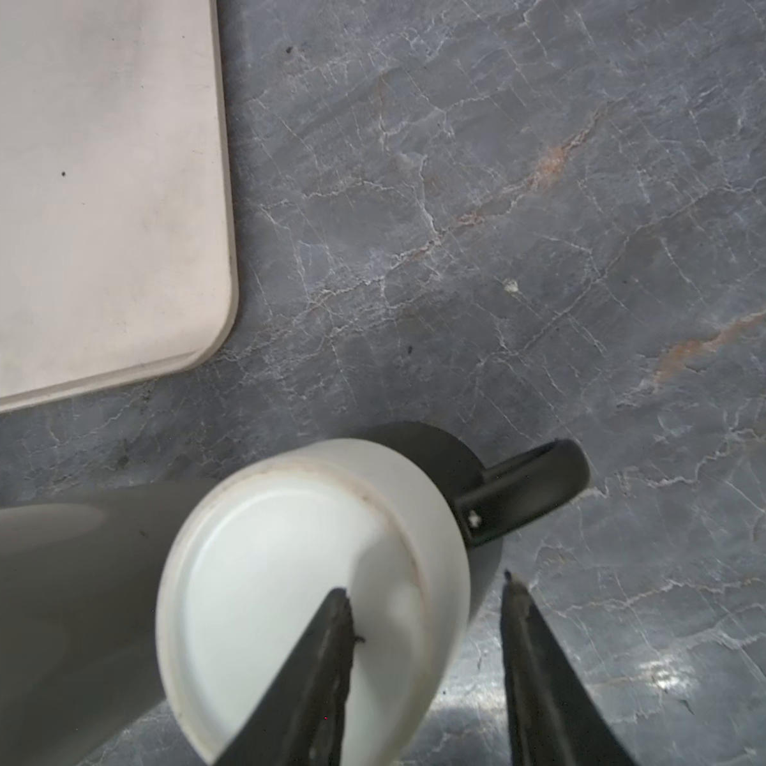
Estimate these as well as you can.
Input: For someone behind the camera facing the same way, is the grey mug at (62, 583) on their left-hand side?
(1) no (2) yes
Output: 2
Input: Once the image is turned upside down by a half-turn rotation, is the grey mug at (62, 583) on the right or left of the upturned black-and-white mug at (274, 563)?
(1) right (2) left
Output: 1
